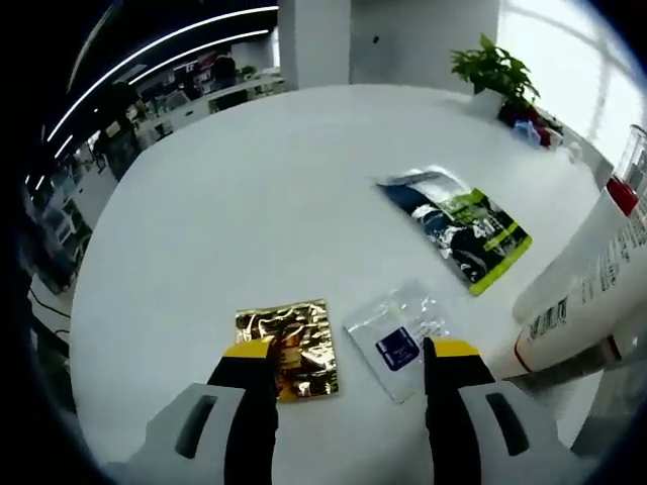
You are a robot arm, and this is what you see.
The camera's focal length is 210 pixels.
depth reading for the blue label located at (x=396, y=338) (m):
0.12
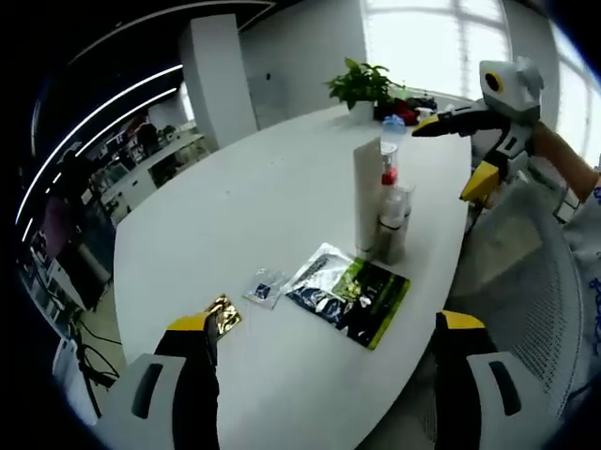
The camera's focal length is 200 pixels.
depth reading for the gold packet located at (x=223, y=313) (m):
0.27
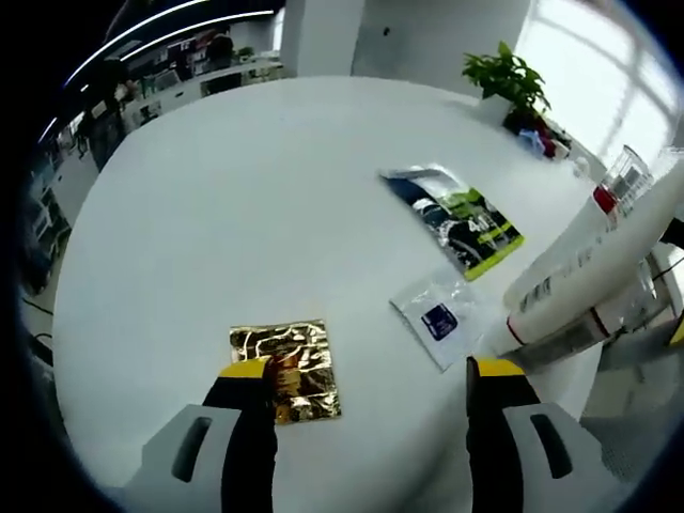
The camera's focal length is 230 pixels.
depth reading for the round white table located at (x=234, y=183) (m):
0.21
